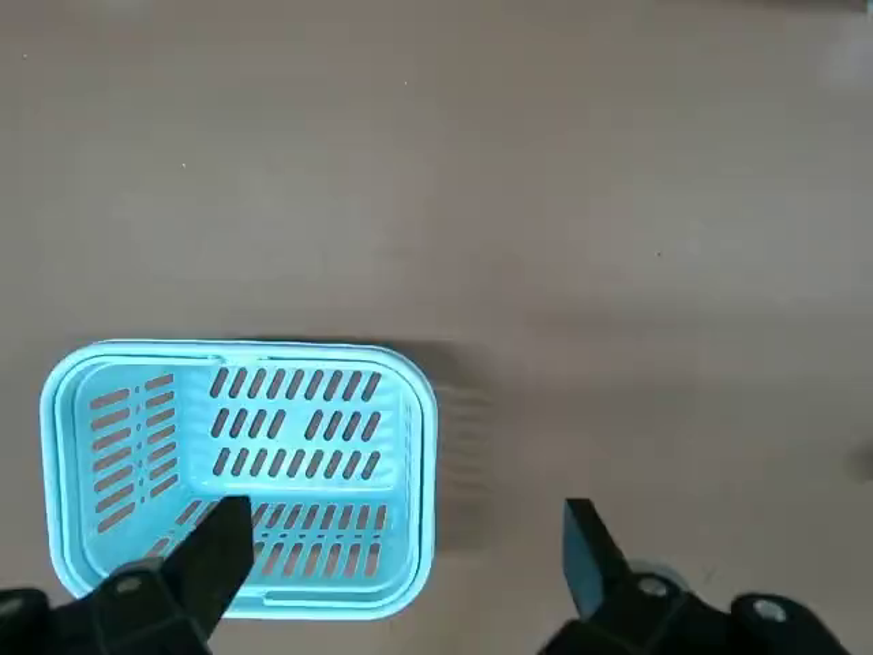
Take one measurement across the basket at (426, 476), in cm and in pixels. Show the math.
Real span ~ 32.3 cm
Edges: (44, 476), (435, 483)
Span in pixels = sqrt((435 - 44)**2 + (483 - 476)**2) = 391 px
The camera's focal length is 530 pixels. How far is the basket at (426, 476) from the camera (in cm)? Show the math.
Distance from the camera = focal length * real span / span in pixels = 530 * 32.3 / 391 = 43.8 cm
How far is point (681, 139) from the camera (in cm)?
57.4
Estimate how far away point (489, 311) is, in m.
0.596
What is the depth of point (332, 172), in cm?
57.7
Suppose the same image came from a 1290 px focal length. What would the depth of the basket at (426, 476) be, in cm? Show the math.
Distance from the camera = focal length * real span / span in pixels = 1290 * 32.3 / 391 = 106.6 cm
